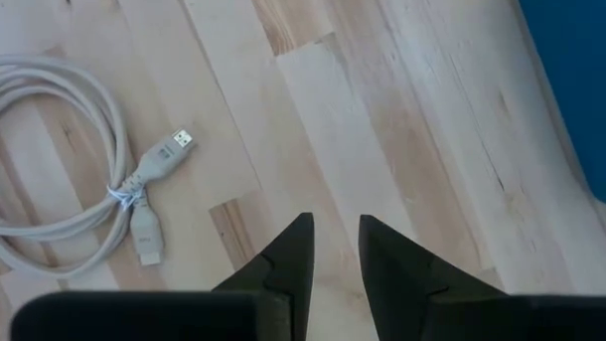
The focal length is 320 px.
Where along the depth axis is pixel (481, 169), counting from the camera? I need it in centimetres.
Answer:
22.0 centimetres or so.
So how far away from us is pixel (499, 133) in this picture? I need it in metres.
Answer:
Maybe 0.218 metres.
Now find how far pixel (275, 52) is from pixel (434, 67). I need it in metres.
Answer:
Somewhere around 0.109 metres.
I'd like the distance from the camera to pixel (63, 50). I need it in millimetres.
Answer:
Depth: 236 millimetres.
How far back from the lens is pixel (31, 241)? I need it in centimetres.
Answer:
Close to 24.9 centimetres.
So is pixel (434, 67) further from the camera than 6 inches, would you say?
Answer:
Yes
